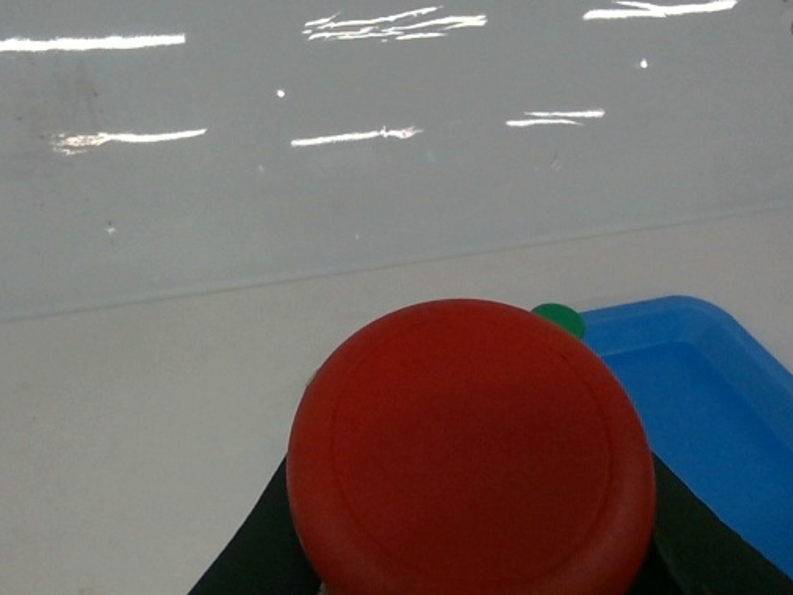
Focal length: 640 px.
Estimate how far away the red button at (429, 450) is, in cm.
6.9
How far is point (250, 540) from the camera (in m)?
0.066
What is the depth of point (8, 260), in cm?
53.2
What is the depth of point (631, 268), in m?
0.607
